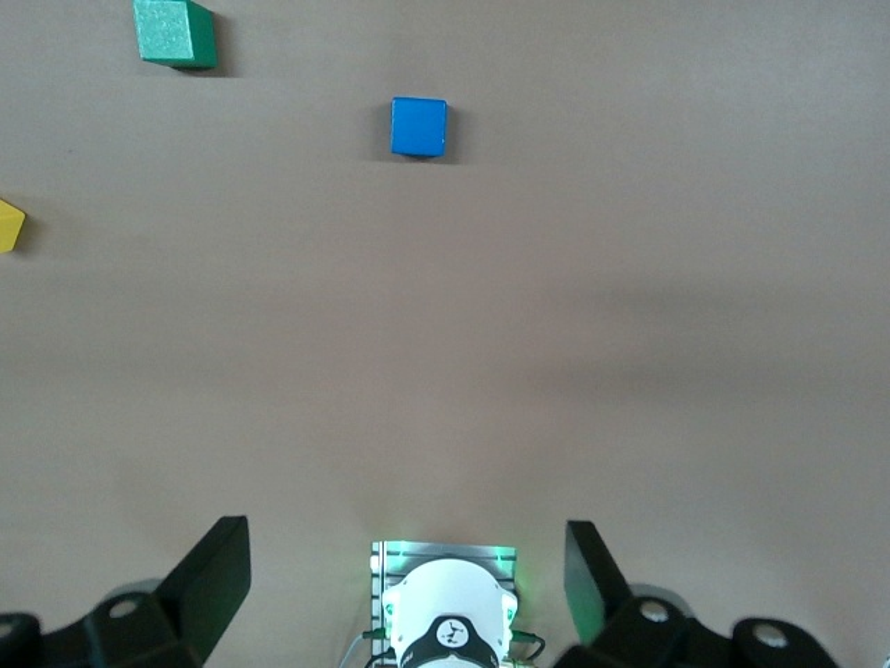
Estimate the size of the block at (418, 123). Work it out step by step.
Actual span ≈ 5.0 cm
Edges: (416, 156), (420, 99)
Span in the image = √((420 - 416)² + (156 - 99)²) = 57 px
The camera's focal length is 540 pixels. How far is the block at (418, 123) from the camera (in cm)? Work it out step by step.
Distance from the camera = focal length × actual span / span in the image = 540 × 5.0 / 57 = 47.4 cm
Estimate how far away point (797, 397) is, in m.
0.650
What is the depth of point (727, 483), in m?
0.693
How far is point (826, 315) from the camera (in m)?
0.614
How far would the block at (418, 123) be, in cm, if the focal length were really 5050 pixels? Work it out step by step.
Distance from the camera = focal length × actual span / span in the image = 5050 × 5.0 / 57 = 443.0 cm
